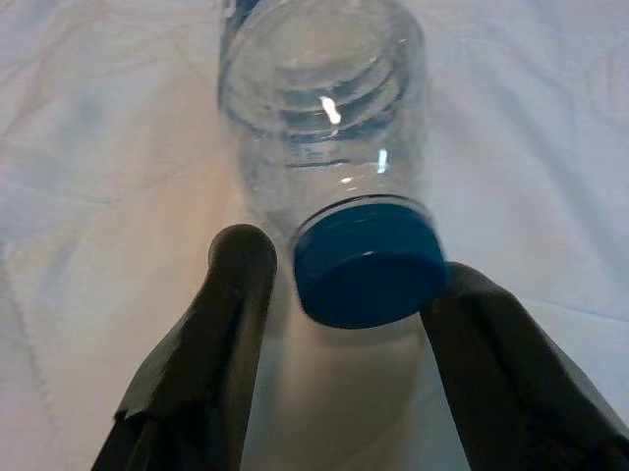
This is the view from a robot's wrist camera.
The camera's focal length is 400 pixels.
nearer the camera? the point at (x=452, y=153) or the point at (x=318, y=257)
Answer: The point at (x=318, y=257)
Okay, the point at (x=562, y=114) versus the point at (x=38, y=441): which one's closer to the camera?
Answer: The point at (x=38, y=441)
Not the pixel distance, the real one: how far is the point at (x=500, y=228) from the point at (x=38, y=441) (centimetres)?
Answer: 13.9 cm
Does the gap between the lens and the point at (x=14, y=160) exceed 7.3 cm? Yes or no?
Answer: Yes
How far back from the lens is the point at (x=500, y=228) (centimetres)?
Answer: 12.3 cm
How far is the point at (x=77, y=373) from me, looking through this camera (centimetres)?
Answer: 10.9 cm
